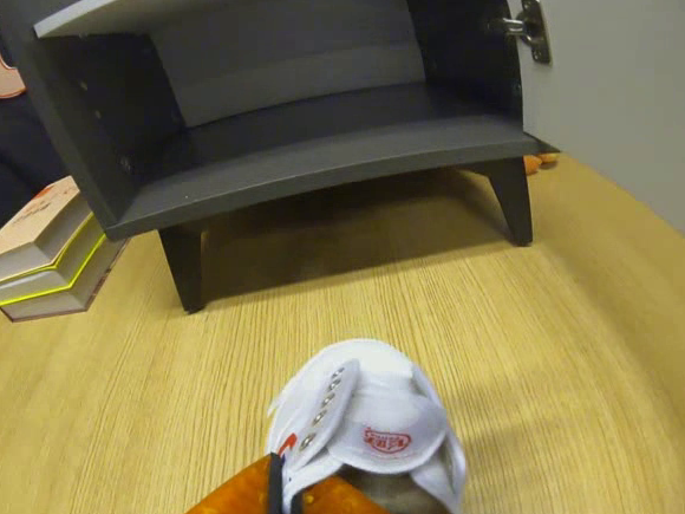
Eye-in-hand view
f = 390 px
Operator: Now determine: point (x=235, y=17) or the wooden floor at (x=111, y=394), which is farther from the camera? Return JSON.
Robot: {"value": "point (x=235, y=17)"}
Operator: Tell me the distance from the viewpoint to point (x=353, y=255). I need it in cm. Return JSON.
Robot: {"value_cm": 35.3}
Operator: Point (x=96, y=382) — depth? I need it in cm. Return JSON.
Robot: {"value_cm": 26.5}
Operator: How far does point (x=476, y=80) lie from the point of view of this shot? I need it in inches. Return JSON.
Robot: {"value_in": 13.6}
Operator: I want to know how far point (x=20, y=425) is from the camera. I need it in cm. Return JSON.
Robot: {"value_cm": 22.7}
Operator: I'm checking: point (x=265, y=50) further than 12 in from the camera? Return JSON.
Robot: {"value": true}
